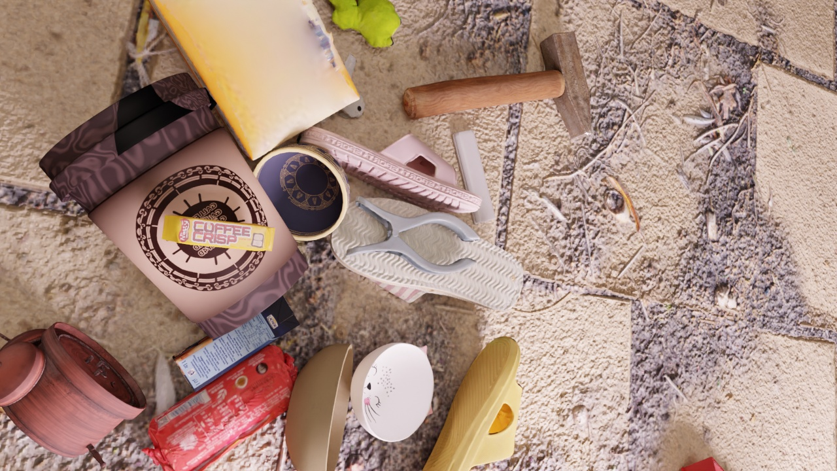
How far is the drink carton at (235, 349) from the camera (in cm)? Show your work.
Endpoints: (183, 375), (289, 307)
Physical span ≈ 13.8 cm
Apparent span = sqrt((289 - 183)^2 + (375 - 307)^2) = 126 px
Focal length ≈ 600 px
Depth = focal length * physical span / apparent span = 600 * 13.8 / 126 = 65.7 cm
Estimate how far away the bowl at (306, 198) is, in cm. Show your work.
Endpoints: (279, 148), (332, 232)
Physical span ≈ 11.7 cm
Apparent span = sqrt((332 - 279)^2 + (232 - 148)^2) = 99 px
Depth = focal length * physical span / apparent span = 600 * 11.7 / 99 = 70.9 cm
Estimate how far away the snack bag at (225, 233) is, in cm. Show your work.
Endpoints: (162, 227), (273, 240)
Physical span ≈ 10.1 cm
Apparent span = sqrt((273 - 162)^2 + (240 - 227)^2) = 112 px
Depth = focal length * physical span / apparent span = 600 * 10.1 / 112 = 54.1 cm
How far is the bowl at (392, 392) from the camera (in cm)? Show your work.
Endpoints: (391, 343), (391, 442)
Physical span ≈ 11.9 cm
Apparent span = 442 - 343 = 99 px
Depth = focal length * physical span / apparent span = 600 * 11.9 / 99 = 72.1 cm
